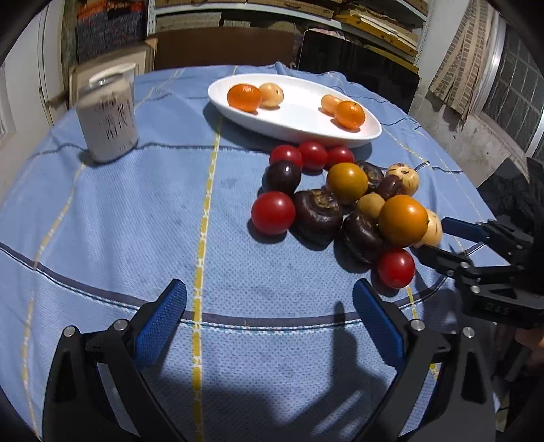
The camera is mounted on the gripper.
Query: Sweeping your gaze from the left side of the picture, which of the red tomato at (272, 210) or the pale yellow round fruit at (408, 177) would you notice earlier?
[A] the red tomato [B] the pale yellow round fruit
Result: [A] the red tomato
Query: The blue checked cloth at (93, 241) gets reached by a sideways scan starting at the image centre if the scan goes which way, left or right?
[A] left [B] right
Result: [A] left
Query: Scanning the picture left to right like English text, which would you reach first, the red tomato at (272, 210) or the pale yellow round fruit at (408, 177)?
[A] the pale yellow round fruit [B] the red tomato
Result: [B] the red tomato
